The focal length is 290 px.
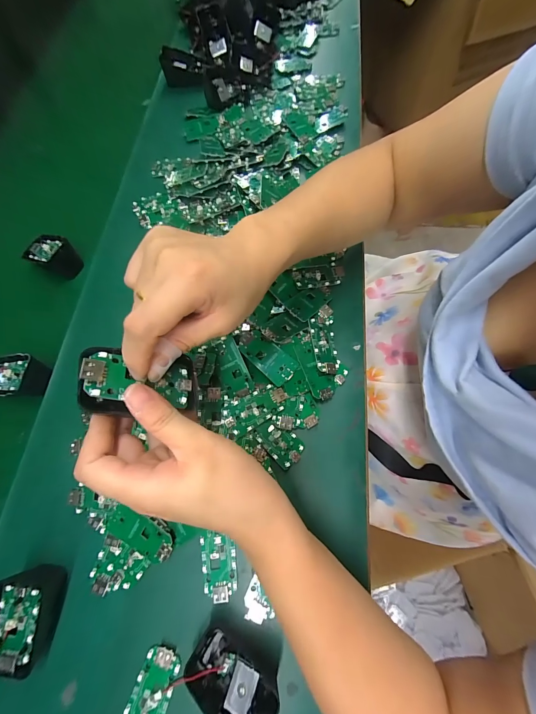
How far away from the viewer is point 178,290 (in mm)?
151

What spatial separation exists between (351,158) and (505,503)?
29.6 cm

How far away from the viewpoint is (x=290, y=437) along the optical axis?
29.2cm

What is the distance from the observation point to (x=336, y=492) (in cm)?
28.0

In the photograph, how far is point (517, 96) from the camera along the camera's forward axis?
185mm

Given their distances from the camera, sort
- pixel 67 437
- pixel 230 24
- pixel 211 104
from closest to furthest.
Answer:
pixel 67 437 → pixel 211 104 → pixel 230 24

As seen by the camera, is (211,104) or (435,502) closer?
(435,502)

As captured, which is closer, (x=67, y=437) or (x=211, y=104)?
(x=67, y=437)

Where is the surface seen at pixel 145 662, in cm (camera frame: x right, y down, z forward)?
(-10.1, 25.1, 24.1)

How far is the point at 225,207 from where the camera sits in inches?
14.38

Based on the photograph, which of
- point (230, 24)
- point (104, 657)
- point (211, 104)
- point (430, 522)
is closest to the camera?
point (104, 657)

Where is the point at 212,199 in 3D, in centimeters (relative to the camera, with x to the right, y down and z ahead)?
(-7.6, -21.4, 39.7)

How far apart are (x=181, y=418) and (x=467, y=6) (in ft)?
3.510

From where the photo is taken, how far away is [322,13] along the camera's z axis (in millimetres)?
554

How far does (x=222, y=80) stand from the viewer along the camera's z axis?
1.495 ft

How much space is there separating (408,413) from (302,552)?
0.217 meters

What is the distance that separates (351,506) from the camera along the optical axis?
0.899ft

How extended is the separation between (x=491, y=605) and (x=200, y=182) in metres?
1.119

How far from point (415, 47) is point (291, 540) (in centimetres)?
117.5

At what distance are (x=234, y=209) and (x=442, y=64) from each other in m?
0.807

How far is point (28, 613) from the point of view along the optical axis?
0.761 feet

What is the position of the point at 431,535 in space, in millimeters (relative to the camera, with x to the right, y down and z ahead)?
(228, 249, 409)

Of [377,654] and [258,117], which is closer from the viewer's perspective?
[377,654]
